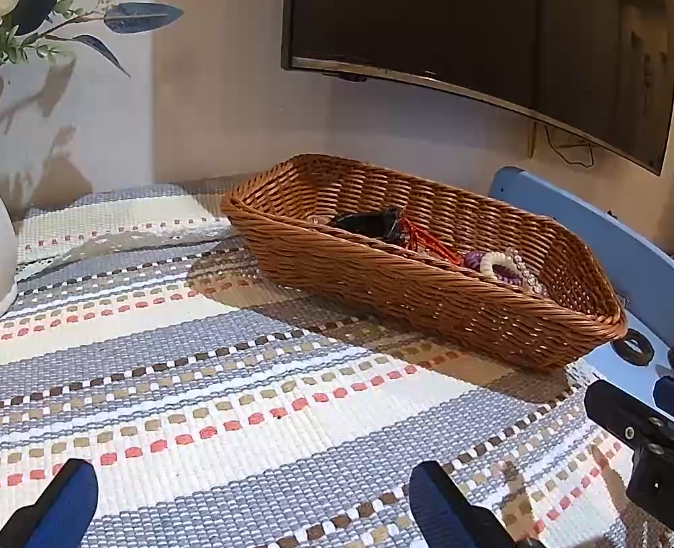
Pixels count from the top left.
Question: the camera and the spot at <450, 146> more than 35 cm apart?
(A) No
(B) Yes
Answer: (B) Yes

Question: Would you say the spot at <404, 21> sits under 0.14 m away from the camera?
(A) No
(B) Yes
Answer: (A) No

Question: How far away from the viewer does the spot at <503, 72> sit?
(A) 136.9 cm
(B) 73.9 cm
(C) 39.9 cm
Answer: (C) 39.9 cm

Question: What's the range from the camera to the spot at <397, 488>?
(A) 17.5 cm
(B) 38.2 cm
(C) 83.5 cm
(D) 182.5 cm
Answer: (A) 17.5 cm

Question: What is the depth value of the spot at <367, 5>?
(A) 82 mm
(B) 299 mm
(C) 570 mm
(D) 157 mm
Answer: (B) 299 mm

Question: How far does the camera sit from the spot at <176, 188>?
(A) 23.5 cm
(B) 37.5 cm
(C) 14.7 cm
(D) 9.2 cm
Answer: (B) 37.5 cm

